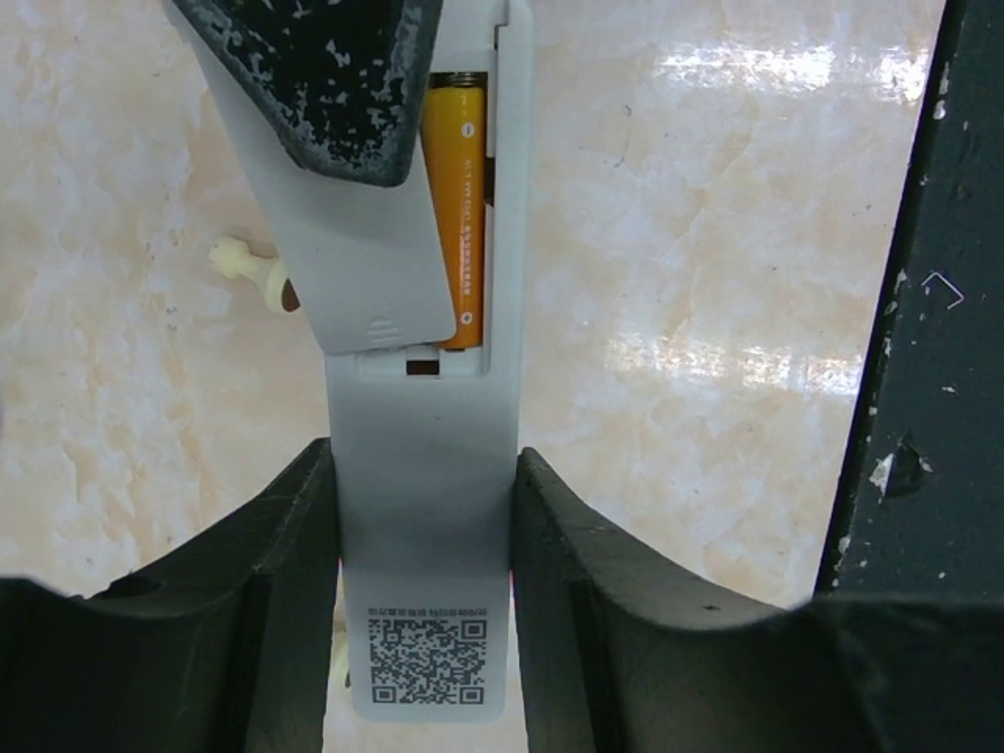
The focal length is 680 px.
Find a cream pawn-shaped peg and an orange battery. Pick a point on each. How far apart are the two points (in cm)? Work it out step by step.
Cream pawn-shaped peg: pixel (234, 262), depth ≈ 26.2 cm
Orange battery: pixel (455, 94), depth ≈ 10.4 cm
Gap across the image ≈ 7.8 cm
Depth gap = 26.2 - 10.4 = 15.8 cm
Total distance = sqrt(gap across the image^2 + depth gap^2) = sqrt(7.8^2 + 15.8^2) = 17.6 cm
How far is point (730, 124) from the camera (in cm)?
23.3
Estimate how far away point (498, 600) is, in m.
0.139
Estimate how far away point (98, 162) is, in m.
0.281
